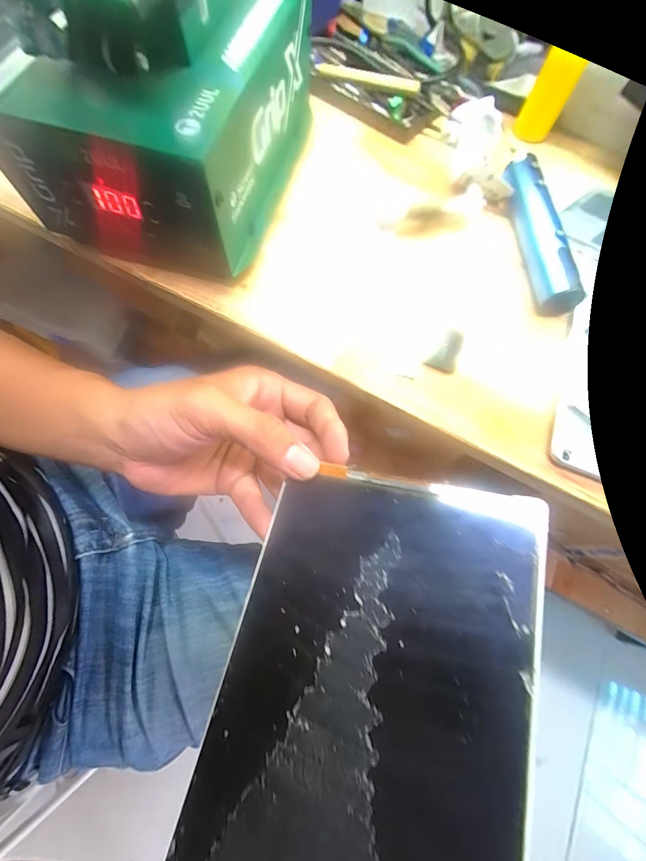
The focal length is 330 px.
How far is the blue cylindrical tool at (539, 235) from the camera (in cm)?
26.6
